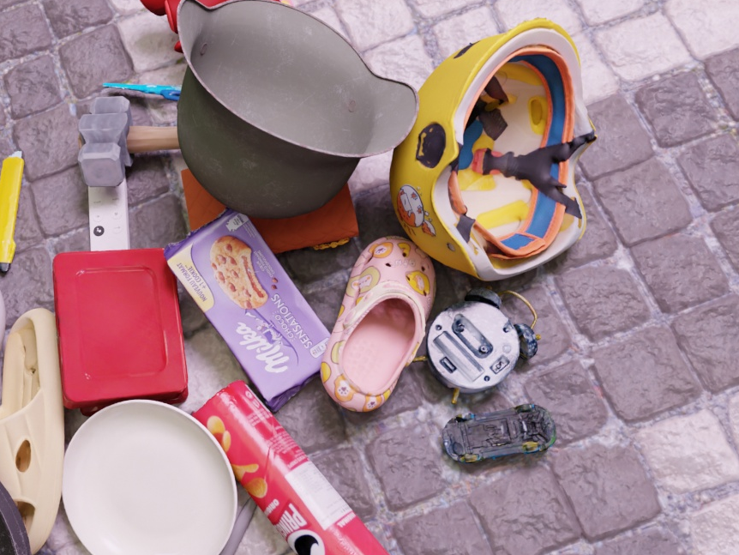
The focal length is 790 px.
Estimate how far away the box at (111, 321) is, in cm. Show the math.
Endpoints: (86, 250), (86, 415)
Actual size ≈ 16.9 cm
Size in pixels = 415 - 250 = 165 px
Depth = focal length · actual size / size in pixels = 790 · 16.9 / 165 = 80.9 cm
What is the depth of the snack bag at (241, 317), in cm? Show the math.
Endpoints: (196, 229), (305, 384)
Actual size ≈ 19.2 cm
Size in pixels = √((305 - 196)² + (384 - 229)²) = 189 px
Depth = focal length · actual size / size in pixels = 790 · 19.2 / 189 = 80.3 cm
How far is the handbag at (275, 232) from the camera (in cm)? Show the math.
Endpoints: (186, 207), (358, 223)
Actual size ≈ 18.7 cm
Size in pixels = √((358 - 186)² + (223 - 207)²) = 173 px
Depth = focal length · actual size / size in pixels = 790 · 18.7 / 173 = 85.4 cm
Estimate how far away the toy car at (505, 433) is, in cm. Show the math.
Endpoints: (442, 443), (555, 425)
Actual size ≈ 11.2 cm
Size in pixels = √((555 - 442)² + (443 - 425)²) = 114 px
Depth = focal length · actual size / size in pixels = 790 · 11.2 / 114 = 77.6 cm
